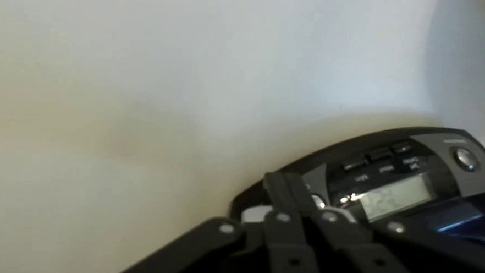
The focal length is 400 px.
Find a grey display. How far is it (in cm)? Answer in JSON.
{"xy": [397, 196], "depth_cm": 18.1}
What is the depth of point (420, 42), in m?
0.19
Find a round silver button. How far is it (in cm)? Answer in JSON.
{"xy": [466, 159], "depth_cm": 19.3}
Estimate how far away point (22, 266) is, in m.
0.17
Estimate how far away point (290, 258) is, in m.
0.10
